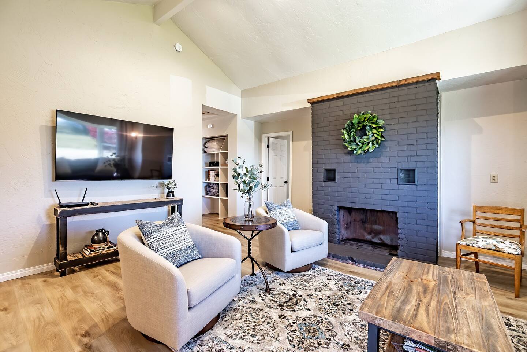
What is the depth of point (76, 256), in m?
2.889
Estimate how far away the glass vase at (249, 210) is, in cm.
255.9
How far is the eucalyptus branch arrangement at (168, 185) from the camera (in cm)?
394.9
